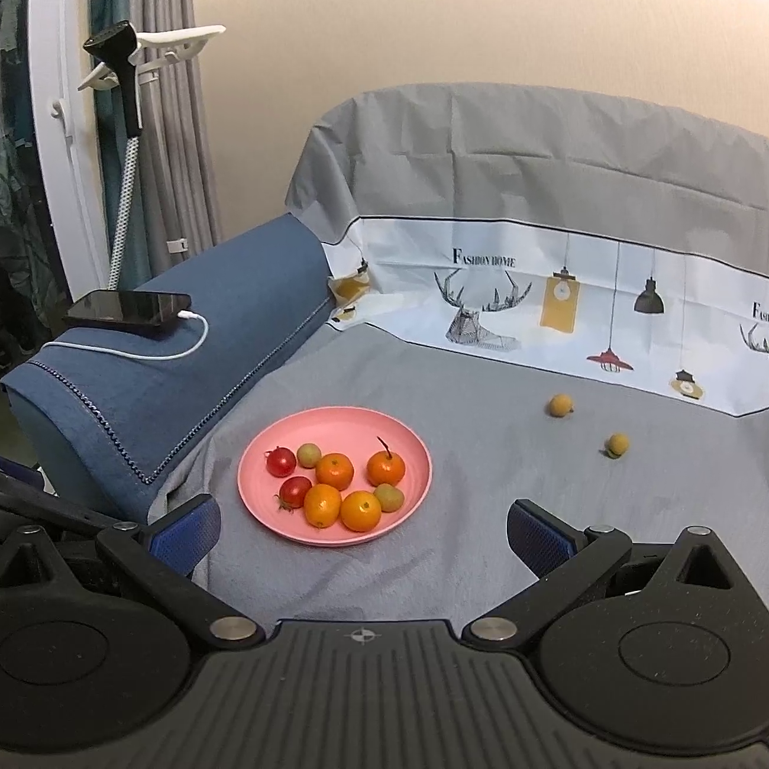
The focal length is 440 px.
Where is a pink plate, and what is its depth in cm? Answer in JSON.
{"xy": [350, 430], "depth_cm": 51.5}
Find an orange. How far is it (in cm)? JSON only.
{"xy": [360, 513], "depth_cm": 39.0}
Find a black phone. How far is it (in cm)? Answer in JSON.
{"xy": [146, 313], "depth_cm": 44.2}
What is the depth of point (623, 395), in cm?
56.2
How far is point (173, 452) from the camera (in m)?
0.445
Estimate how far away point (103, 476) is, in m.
0.355
